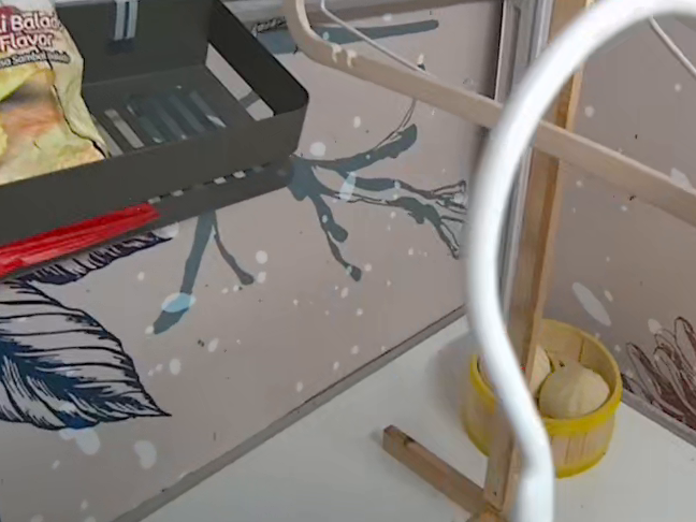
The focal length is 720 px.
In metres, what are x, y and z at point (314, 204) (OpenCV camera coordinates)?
(-0.026, -0.056, 0.778)

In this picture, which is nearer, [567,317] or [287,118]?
[287,118]

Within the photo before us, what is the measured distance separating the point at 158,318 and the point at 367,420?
229mm

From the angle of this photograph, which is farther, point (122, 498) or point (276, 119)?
point (122, 498)

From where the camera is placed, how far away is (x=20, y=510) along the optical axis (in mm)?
678

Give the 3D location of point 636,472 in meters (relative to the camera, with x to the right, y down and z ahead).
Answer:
(0.297, 0.204, 0.709)

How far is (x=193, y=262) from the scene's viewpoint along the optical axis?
27.89 inches

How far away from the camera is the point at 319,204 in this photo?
30.85 inches

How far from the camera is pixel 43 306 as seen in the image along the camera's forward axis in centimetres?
63.3

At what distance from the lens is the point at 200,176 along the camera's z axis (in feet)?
1.469

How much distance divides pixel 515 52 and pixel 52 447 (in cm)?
57.8

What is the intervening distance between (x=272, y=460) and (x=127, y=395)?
14.2 cm

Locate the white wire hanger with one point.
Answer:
(535, 493)

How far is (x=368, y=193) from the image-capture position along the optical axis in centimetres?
82.5

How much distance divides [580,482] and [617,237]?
0.274 meters

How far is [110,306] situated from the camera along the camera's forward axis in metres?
0.671

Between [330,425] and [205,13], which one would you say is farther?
[330,425]

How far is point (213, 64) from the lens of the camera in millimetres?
549
